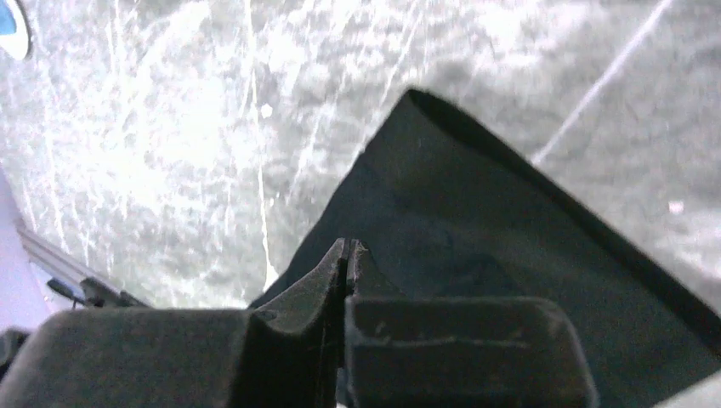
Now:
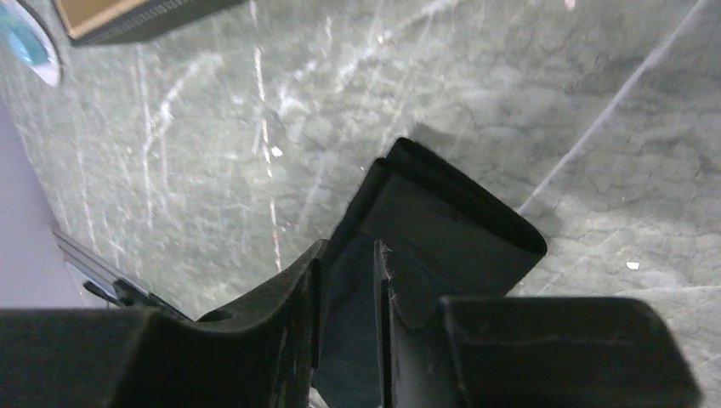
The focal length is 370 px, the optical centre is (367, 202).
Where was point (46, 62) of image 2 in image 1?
[13, 32]
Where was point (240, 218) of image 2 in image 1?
[223, 193]
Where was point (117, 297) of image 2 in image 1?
[85, 297]
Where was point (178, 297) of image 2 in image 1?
[154, 293]
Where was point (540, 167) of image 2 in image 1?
[569, 97]
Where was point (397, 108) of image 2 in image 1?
[404, 44]
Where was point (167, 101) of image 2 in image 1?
[145, 64]
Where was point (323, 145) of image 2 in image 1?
[319, 97]
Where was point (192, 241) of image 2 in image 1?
[170, 226]
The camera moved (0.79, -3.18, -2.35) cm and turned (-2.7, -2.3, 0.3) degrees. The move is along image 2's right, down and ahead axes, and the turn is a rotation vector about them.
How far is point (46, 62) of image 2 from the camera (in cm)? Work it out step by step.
In image 1: (13, 32)
Lens distortion: small
With the camera's turn undone = (13, 32) rotated by (2.7, 2.3, -0.3) degrees = (32, 19)
Parallax in y = 19 − 62 = -43 px
Pixels from centre = 19 − 202 = -183 px
Depth = (focal length × move down − pixels from centre × move ahead) / parallax = (370 × (-3.18) − (-183) × (-2.35)) / (-43) = (-1176.6 − 430.05) / (-43) = -1606.65 / (-43) = 37.4 cm
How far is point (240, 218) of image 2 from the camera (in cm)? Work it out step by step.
In image 1: (223, 193)
Lens distortion: small
With the camera's turn undone = (223, 193) rotated by (2.7, 2.3, -0.3) degrees = (239, 176)
Parallax in y = 176 − 218 = -42 px
Pixels from centre = 176 − 202 = -26 px
Depth = (focal length × move down − pixels from centre × move ahead) / parallax = (370 × (-3.18) − (-26) × (-2.35)) / (-42) = (-1176.6 − 61.1) / (-42) = -1237.7 / (-42) = 29.5 cm
